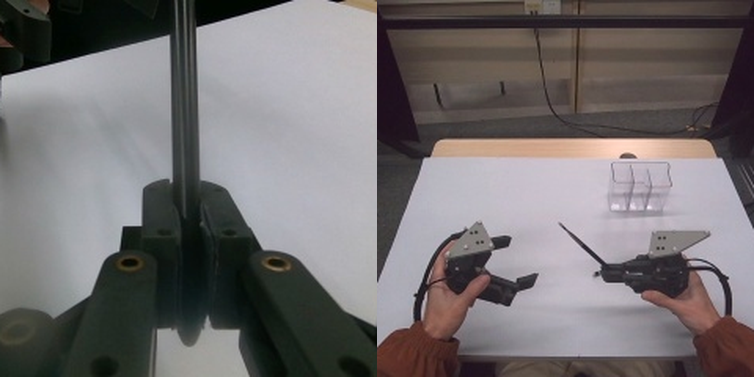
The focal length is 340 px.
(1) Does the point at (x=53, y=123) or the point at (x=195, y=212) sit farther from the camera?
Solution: The point at (x=53, y=123)
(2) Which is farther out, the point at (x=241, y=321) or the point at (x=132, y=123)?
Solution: The point at (x=132, y=123)
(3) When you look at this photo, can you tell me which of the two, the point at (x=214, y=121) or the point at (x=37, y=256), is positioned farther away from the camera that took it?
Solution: The point at (x=214, y=121)
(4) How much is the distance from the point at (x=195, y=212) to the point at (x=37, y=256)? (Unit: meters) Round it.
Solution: Around 0.17 meters
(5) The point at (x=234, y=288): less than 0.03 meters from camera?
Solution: No
